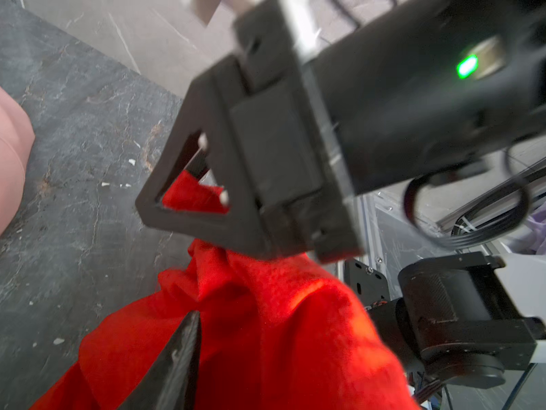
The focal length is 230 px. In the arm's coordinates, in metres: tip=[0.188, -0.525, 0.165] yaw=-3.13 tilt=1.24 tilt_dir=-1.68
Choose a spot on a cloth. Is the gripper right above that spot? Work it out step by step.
Cloth: at (292, 349)
Going straight down, the gripper lands at: (181, 382)
Error right in the image ≈ 0.011 m
Error up in the image ≈ -0.010 m, after correcting for the viewing angle (in raw pixels, the point is above the landing spot)
Image right, in the arm's axes = (cos(yaw), sin(yaw)) = (cos(-3.13), sin(-3.13)) = (-1.000, -0.012)
Image up, in the arm's axes = (-sin(yaw), cos(yaw)) = (0.012, -1.000)
Move = error right × image right + error up × image up = 0.011 × (-1.000, -0.012) + (-0.010) × (0.012, -1.000) = (-0.011, 0.010) m
Goal = tip + move = (0.188, -0.525) + (-0.011, 0.010) = (0.177, -0.515) m
Distance to move = √((-0.011)² + 0.010²) = 0.015 m
Lined up (within 0.02 m)? 0.015 < 0.02, so yes
